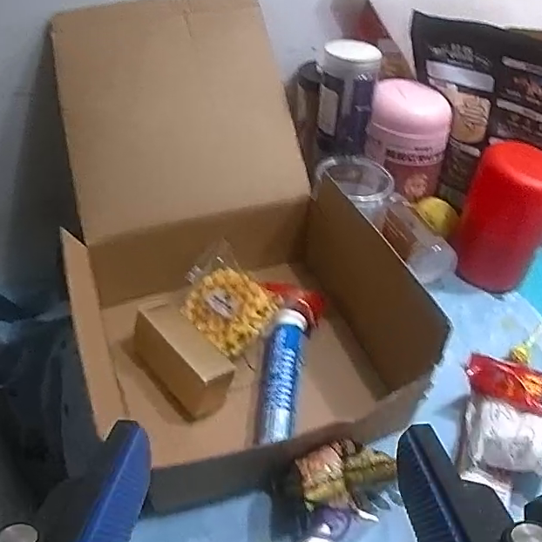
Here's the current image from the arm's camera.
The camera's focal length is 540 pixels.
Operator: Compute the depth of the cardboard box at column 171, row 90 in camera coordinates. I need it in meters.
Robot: Around 0.499 m
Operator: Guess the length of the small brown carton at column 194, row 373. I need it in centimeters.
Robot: Around 10.8 cm
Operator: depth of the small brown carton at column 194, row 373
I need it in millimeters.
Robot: Around 425 mm
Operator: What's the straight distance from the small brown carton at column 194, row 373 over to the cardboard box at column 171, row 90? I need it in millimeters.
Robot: Around 278 mm
